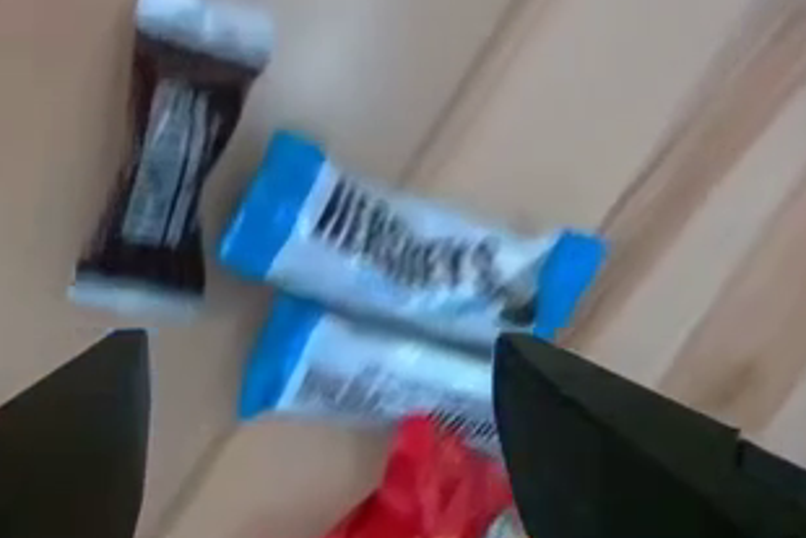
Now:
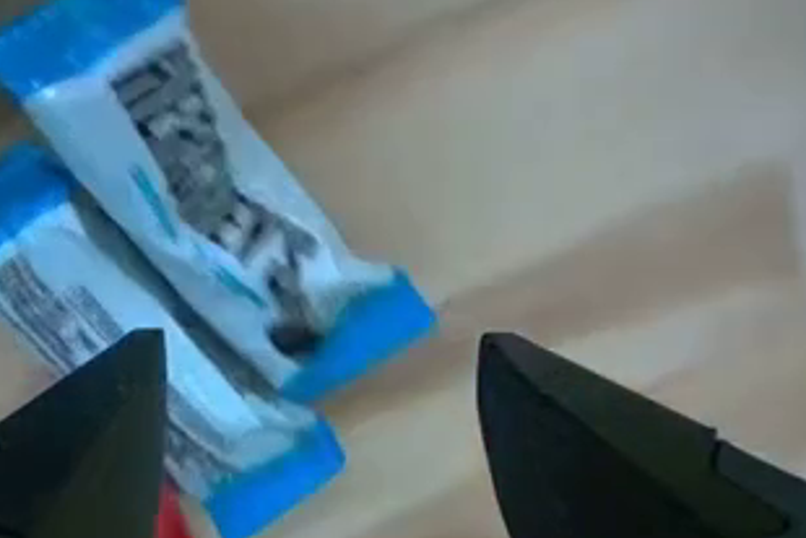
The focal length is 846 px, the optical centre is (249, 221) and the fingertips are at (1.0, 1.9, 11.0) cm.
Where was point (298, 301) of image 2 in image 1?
[505, 291]
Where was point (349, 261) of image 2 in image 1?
[527, 244]
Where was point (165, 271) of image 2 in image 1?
[411, 323]
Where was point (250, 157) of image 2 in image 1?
[417, 216]
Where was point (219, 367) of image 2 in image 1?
[475, 364]
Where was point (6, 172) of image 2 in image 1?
[276, 322]
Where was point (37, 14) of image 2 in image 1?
[238, 215]
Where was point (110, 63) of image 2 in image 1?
[304, 220]
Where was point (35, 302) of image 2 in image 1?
[337, 392]
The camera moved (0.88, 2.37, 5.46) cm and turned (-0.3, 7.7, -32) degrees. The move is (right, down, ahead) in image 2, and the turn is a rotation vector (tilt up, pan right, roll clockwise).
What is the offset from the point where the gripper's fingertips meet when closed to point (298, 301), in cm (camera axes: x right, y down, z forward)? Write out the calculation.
Same point in image 1: (505, 291)
Lens distortion: small
With the camera's turn undone = (505, 291) rotated by (0.3, -7.7, 32) degrees = (319, 376)
Disparity in y = 376 - 301 = 75 px
Pixels from centre = 376 - 221 = 155 px
Depth = (focal length * move down - pixels from centre * move ahead) / disparity = (846 * 2.37 - 155 * 5.46) / 75 = (2005.02 - 846.3) / 75 = 1158.72 / 75 = 15.4 cm
Right of the camera = (x - centre x) * depth / focal length = (298 - 249) * 15.4 / 846 = 0.9 cm
Down from the camera = (y - centre y) * depth / focal length = (301 - 221) * 15.4 / 846 = 1.5 cm
From the fingertips = (right, down, depth) - fingertips = (0.9, 1.5, 15.4) - (1.0, 1.9, 11.0) = (-0.1, -0.4, 4.4) cm
Between the fingers? no
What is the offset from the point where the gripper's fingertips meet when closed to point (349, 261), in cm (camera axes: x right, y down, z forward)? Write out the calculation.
Same point in image 1: (527, 244)
Lens distortion: small
With the camera's turn undone = (527, 244) rotated by (0.3, -7.7, 32) degrees = (360, 348)
Disparity in y = 348 - 261 = 87 px
Pixels from centre = 348 - 221 = 127 px
Depth = (focal length * move down - pixels from centre * move ahead) / disparity = (846 * 2.37 - 127 * 5.46) / 87 = (2005.02 - 693.42) / 87 = 1311.6 / 87 = 15.1 cm
Right of the camera = (x - centre x) * depth / focal length = (349 - 249) * 15.1 / 846 = 1.8 cm
Down from the camera = (y - centre y) * depth / focal length = (261 - 221) * 15.1 / 846 = 0.7 cm
From the fingertips = (right, down, depth) - fingertips = (1.8, 0.7, 15.1) - (1.0, 1.9, 11.0) = (0.8, -1.2, 4.1) cm
Between the fingers? no
